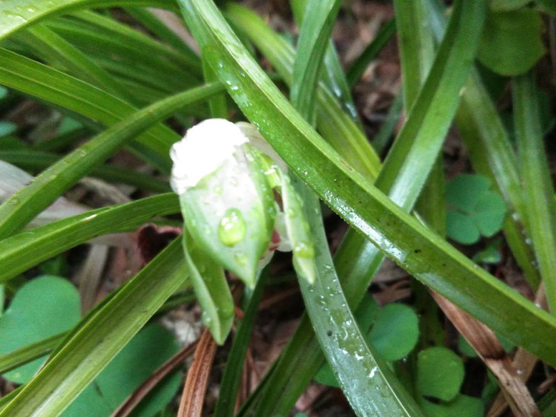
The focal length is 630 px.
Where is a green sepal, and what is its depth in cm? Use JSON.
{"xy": [210, 289], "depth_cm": 7.4}
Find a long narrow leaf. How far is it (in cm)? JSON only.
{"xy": [64, 175], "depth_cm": 9.2}
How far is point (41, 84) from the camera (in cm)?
9.6
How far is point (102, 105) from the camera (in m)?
0.103
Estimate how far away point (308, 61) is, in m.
0.104
